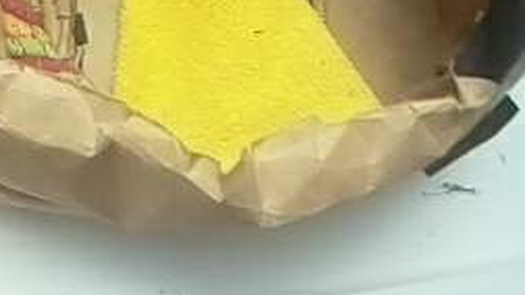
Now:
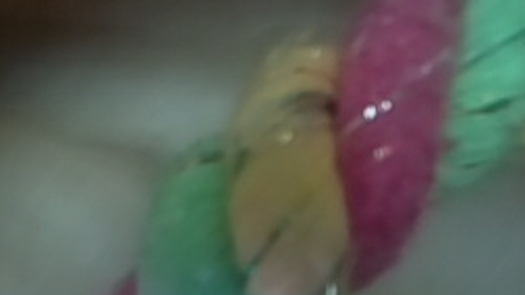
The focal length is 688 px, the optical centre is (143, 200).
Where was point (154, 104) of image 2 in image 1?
out of view
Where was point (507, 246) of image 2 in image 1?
out of view
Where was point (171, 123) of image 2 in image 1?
out of view
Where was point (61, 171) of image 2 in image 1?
out of view
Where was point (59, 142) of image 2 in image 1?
out of view
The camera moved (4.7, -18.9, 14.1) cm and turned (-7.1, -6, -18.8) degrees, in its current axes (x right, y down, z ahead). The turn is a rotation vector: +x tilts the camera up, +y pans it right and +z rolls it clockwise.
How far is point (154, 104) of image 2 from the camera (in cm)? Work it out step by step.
Match in image 1: out of view, so can't triangulate
Estimated depth: about 13.5 cm
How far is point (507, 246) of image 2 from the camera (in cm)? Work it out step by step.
Match in image 1: out of view, so can't triangulate
Estimated depth: about 12.8 cm
